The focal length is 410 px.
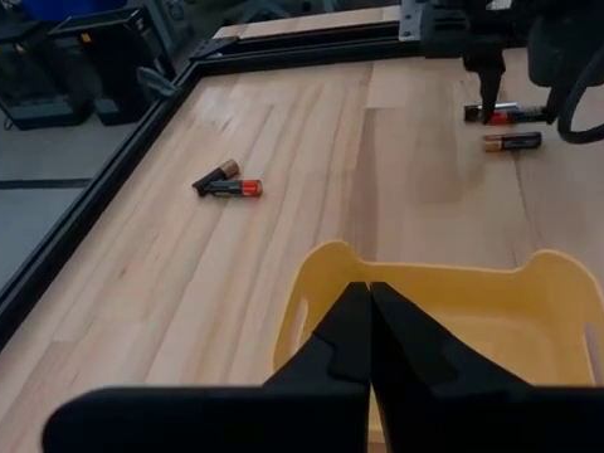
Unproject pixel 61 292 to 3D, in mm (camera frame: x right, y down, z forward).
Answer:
(-202, 56, 353)

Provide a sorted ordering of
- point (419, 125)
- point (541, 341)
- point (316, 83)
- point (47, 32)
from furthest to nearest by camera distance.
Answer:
1. point (47, 32)
2. point (316, 83)
3. point (419, 125)
4. point (541, 341)

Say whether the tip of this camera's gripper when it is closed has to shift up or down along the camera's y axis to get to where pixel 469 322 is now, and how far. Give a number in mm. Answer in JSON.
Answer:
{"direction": "down", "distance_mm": 40}

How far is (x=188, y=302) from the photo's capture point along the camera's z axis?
314 mm

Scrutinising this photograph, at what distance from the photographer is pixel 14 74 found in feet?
8.015

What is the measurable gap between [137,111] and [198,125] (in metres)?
2.107

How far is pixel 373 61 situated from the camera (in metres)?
0.527

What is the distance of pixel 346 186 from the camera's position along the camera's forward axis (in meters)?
0.367

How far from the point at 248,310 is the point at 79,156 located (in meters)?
2.316

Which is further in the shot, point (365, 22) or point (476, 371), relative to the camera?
point (365, 22)

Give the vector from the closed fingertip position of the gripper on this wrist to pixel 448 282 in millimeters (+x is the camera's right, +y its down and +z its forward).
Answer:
(73, 14, 135)

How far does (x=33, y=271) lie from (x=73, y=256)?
0.112 feet

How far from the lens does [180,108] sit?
544mm

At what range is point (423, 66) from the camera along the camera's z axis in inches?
19.28

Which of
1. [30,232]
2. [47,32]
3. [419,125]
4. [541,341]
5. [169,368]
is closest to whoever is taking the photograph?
[541,341]

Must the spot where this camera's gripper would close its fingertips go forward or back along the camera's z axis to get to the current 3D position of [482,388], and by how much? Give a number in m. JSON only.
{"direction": "back", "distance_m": 0.054}

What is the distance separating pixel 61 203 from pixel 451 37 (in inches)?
82.56

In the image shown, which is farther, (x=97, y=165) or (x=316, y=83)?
(x=97, y=165)

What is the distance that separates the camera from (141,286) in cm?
33.7

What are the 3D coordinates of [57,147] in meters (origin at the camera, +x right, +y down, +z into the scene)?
(-1.382, -0.445, 2.387)

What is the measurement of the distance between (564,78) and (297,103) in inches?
11.80

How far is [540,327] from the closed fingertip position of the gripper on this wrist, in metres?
0.179

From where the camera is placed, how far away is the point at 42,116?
2.586 meters

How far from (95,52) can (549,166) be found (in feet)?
7.805

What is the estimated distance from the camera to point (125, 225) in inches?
15.64

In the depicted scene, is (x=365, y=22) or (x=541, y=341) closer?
(x=541, y=341)

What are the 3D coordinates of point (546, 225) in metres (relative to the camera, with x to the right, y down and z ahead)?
(0.181, 0.000, 0.289)
